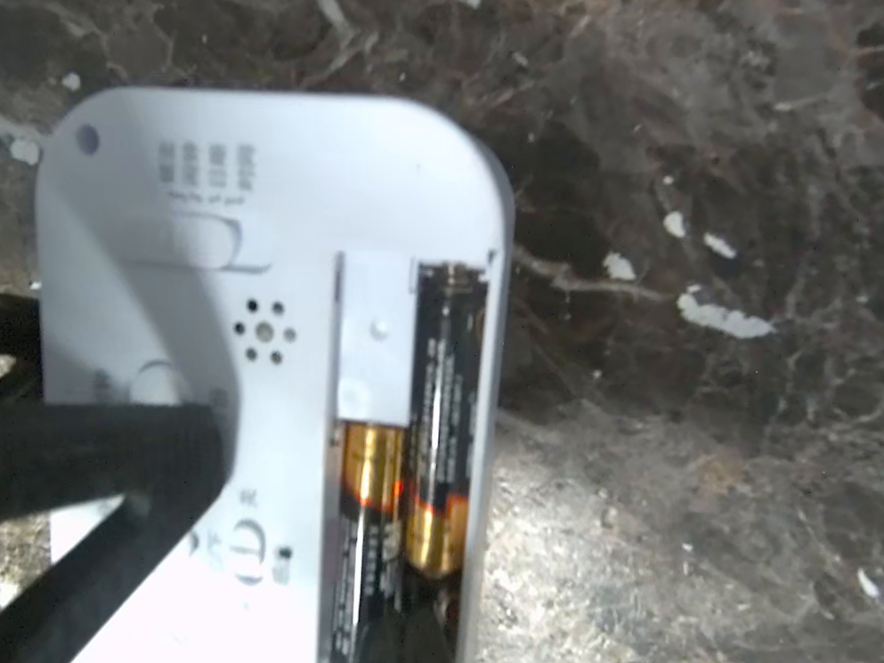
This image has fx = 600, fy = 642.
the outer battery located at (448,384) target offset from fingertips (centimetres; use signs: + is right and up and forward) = (1, 4, 1)
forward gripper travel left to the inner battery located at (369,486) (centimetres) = 1
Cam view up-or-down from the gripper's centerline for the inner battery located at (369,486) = up
